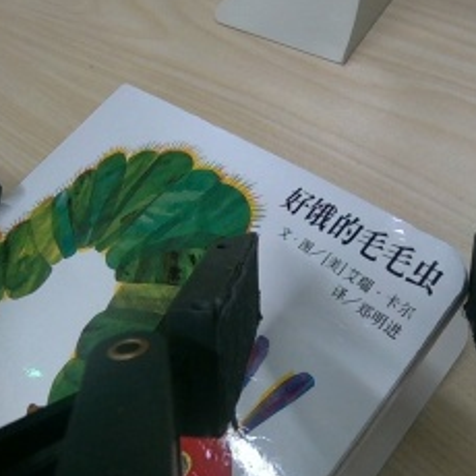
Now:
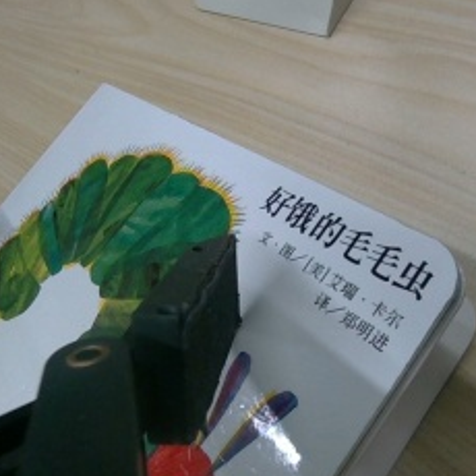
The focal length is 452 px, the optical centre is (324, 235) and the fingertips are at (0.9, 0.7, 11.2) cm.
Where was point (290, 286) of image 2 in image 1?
[308, 278]
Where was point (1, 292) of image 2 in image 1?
[9, 273]
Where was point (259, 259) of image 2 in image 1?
[279, 252]
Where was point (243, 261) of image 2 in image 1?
[263, 255]
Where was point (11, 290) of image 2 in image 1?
[20, 271]
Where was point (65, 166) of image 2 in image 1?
[81, 156]
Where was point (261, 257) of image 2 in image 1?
[281, 251]
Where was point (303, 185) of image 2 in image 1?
[322, 187]
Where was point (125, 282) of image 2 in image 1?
[142, 268]
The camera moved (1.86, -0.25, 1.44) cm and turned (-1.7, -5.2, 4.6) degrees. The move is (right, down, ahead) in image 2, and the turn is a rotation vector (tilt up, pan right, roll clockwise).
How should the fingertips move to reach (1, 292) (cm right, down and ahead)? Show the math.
Match in image 1: (9, 273)
Lens distortion: small
With the camera's turn undone = (9, 273) rotated by (1.7, 5.2, -4.6) degrees = (70, 280)
Disparity in x = 70 − 1 = 69 px
Pixels from centre = 70 − 324 = -254 px
Depth = (focal length × move right − pixels from centre × move ahead) ÷ disparity = (452 × 1.86 − (-254) × 1.44) ÷ 69 = (840.72 − (-365.76)) ÷ 69 = 1206.48 ÷ 69 = 17.5 cm
Right of the camera ≈ -12.7 cm
Down from the camera ≈ 2.3 cm
From the fingertips = (right, down, depth) − fingertips = (-12.7, 2.3, 17.5) − (0.9, 0.7, 11.2) = (-13.6, 1.6, 6.3) cm
Between the fingers? no
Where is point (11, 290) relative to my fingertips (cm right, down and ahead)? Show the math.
Match in image 1: (20, 271)
Lens distortion: small
With the camera's turn undone = (20, 271) rotated by (1.7, 5.2, -4.6) degrees = (80, 277)
Disparity in x = 80 − 11 = 69 px
Pixels from centre = 80 − 324 = -244 px
Depth = (focal length × move right − pixels from centre × move ahead) ÷ disparity = (452 × 1.86 − (-244) × 1.44) ÷ 69 = (840.72 − (-351.36)) ÷ 69 = 1192.08 ÷ 69 = 17.3 cm
Right of the camera = (x − centre x) × depth ÷ focal length = (11 − 324) × 17.3 ÷ 452 = -12.0 cm
Down from the camera = (y − centre y) × depth ÷ focal length = (290 − 235) × 17.3 ÷ 452 = 2.1 cm
From the fingertips = (right, down, depth) − fingertips = (-12.0, 2.1, 17.3) − (0.9, 0.7, 11.2) = (-12.9, 1.4, 6.1) cm
Between the fingers? no
